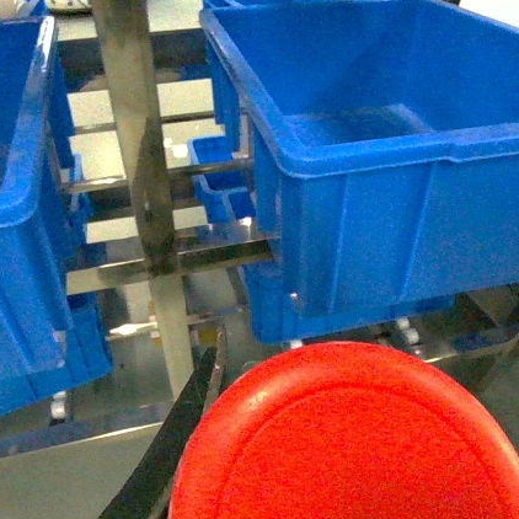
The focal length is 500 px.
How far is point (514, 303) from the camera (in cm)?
97.5
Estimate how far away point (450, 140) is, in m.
0.342
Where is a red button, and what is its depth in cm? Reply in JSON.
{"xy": [360, 449], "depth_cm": 6.1}
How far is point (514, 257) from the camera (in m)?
0.445
